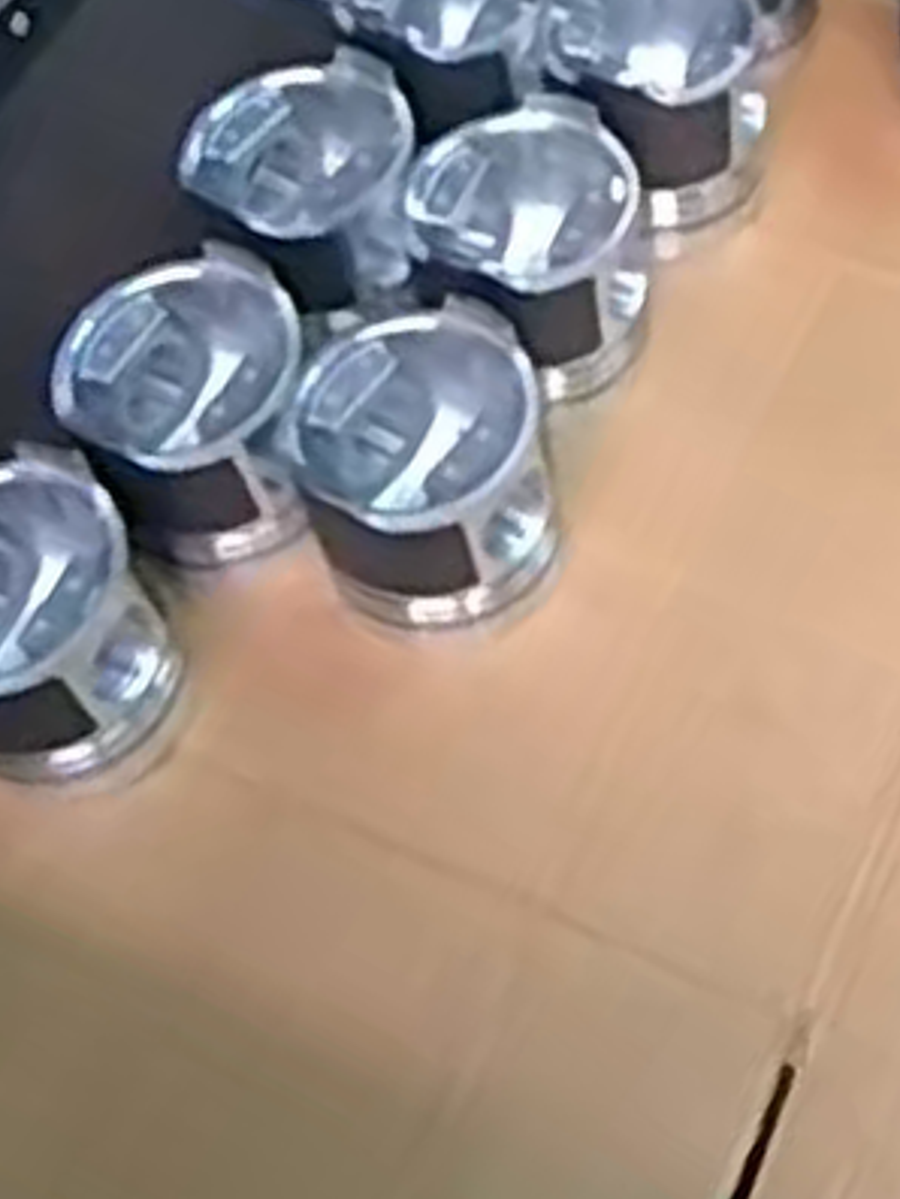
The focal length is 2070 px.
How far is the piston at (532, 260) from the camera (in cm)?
87.7
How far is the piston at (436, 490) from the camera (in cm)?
81.6
